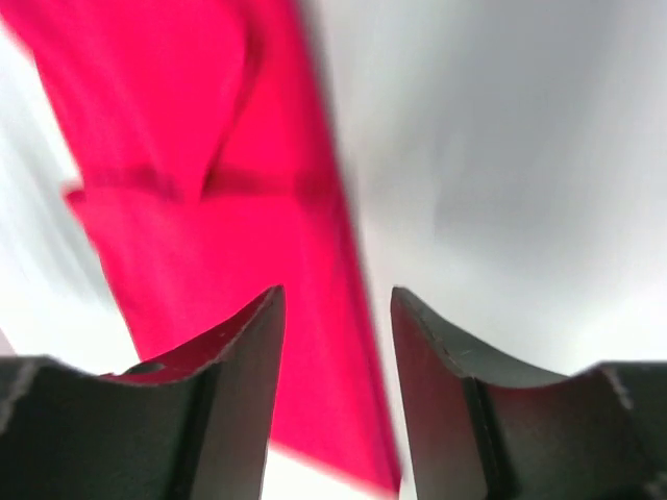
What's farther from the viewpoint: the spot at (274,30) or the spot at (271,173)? The spot at (271,173).
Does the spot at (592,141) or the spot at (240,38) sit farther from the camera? The spot at (240,38).
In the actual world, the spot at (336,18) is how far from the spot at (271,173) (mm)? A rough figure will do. About 76 mm.
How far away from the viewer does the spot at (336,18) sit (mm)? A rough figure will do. About 171 mm.
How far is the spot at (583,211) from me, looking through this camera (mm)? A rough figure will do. About 157 mm.
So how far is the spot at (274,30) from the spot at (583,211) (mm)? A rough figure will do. About 149 mm.
